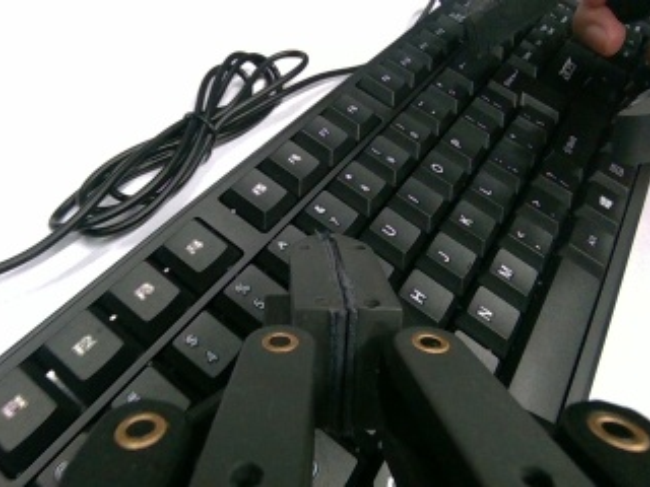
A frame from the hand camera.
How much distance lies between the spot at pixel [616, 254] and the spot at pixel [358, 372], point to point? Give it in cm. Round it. ~14 centimeters.
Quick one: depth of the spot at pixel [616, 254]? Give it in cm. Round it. ~17 centimeters.
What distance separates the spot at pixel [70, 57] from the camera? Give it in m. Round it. ~0.19 meters.
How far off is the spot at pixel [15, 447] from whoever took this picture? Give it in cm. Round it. ~9 centimeters.
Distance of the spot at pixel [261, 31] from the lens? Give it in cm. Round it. ~23 centimeters.
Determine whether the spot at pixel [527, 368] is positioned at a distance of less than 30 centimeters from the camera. Yes.
